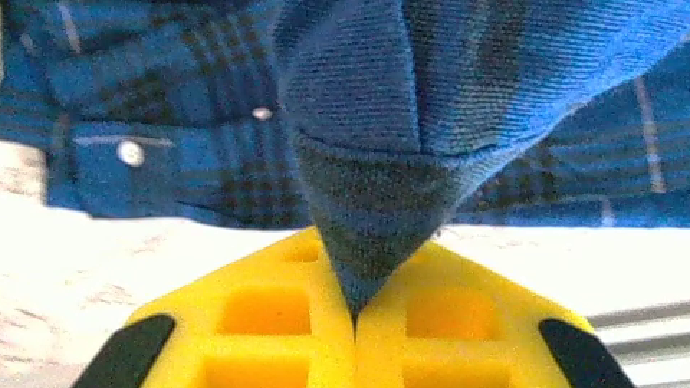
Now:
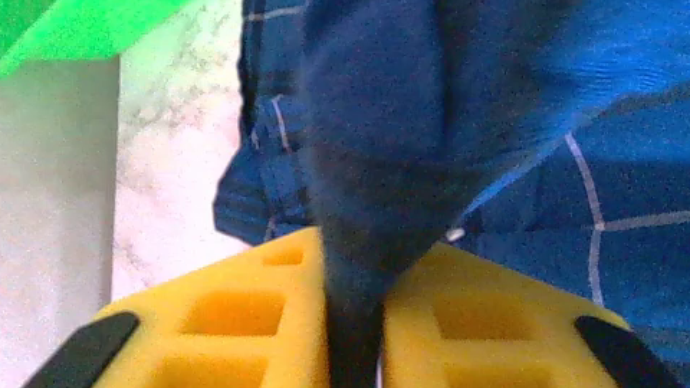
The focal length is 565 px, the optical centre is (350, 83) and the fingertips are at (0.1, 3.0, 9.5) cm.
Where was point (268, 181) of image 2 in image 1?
[60, 85]
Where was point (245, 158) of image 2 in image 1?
[18, 62]
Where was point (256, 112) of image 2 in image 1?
[28, 17]
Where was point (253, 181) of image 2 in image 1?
[38, 86]
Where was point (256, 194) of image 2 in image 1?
[44, 99]
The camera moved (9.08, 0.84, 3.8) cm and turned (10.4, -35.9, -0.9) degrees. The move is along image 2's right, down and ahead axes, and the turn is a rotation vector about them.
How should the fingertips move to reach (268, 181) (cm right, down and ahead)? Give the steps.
Same point in image 1: (60, 85)
Lens distortion: small
Without the rotation = (60, 85) rotated by (-10.4, 35.9, 0.9) degrees = (435, 185)
Parallax in x = 435 - 268 = 167 px
Pixels from centre = 435 - 350 = 85 px
Depth = (focal length * move right - pixels from centre * move ahead) / parallax = (565 * 9.08 - 85 * 3.8) / 167 = (5130.2 - 323) / 167 = 4807.2 / 167 = 28.8 cm
Right of the camera = (x - centre x) * depth / focal length = (268 - 350) * 28.8 / 565 = -4.2 cm
Down from the camera = (y - centre y) * depth / focal length = (181 - 83) * 28.8 / 565 = 5.0 cm
Offset = (right, down, depth) - fingertips = (-4.2, 5.0, 28.8) - (0.1, 3.0, 9.5) = (-4.3, 2.0, 19.3) cm
Would the fingertips close on that exact spot? no
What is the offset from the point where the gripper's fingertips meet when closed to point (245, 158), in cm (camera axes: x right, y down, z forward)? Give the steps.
Same point in image 1: (18, 62)
Lens distortion: small
Without the rotation = (18, 62) rotated by (-10.4, 35.9, 0.9) degrees = (403, 162)
Parallax in x = 403 - 245 = 158 px
Pixels from centre = 403 - 350 = 53 px
Depth = (focal length * move right - pixels from centre * move ahead) / parallax = (565 * 9.08 - 53 * 3.8) / 158 = (5130.2 - 201.4) / 158 = 4928.8 / 158 = 31.2 cm
Right of the camera = (x - centre x) * depth / focal length = (245 - 350) * 31.2 / 565 = -5.8 cm
Down from the camera = (y - centre y) * depth / focal length = (158 - 83) * 31.2 / 565 = 4.1 cm
Offset = (right, down, depth) - fingertips = (-5.8, 4.1, 31.2) - (0.1, 3.0, 9.5) = (-5.9, 1.1, 21.7) cm
Would the fingertips close on that exact spot? no
